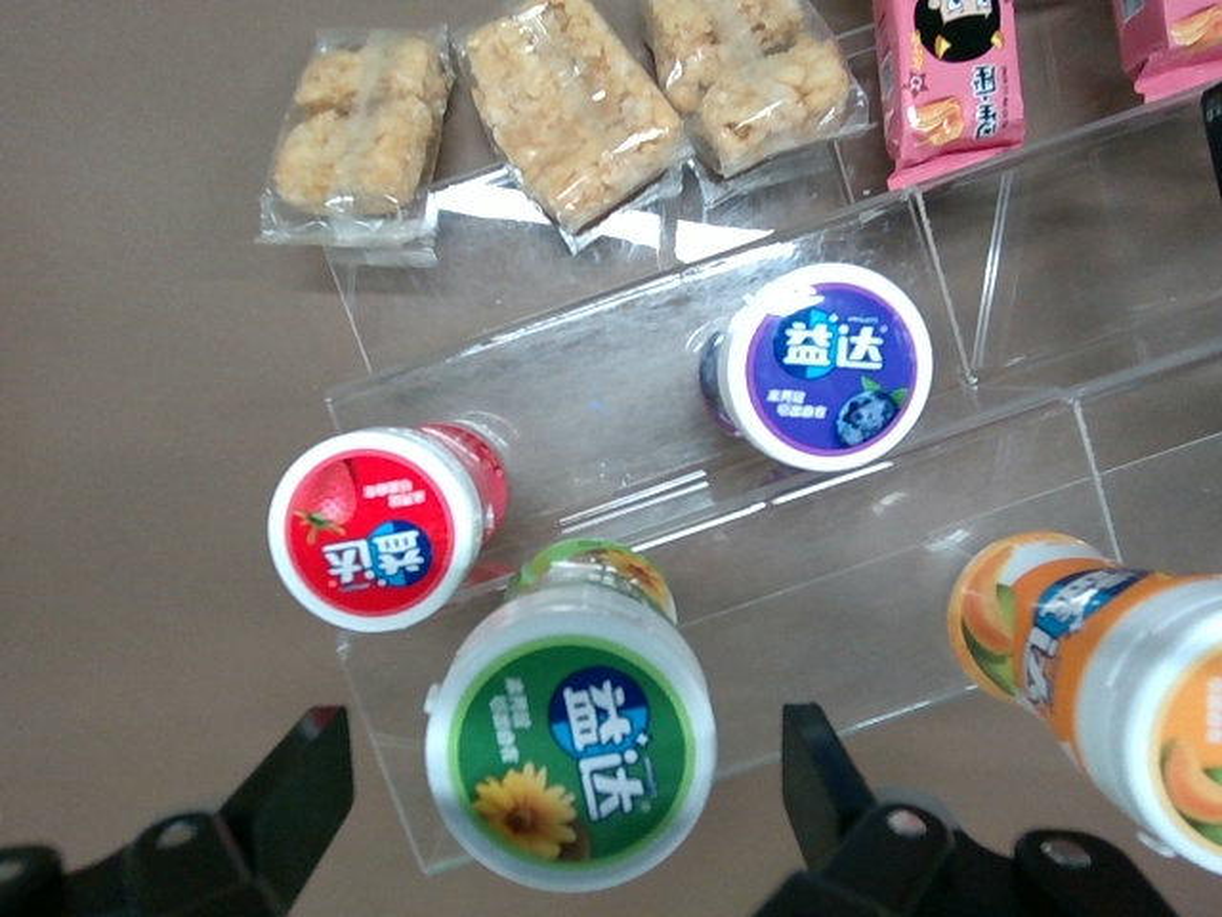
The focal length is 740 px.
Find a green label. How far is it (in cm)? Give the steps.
Pixel: (569, 744)
Edges: (451, 754), (692, 754)
Apparent size = 692 - 451 = 241 px
Actual size ≈ 4.4 cm
Distance = focal length × actual size / apparent size = 740 × 4.4 / 241 = 13.5 cm
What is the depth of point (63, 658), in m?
0.371
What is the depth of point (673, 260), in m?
0.356
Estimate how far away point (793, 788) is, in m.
0.130
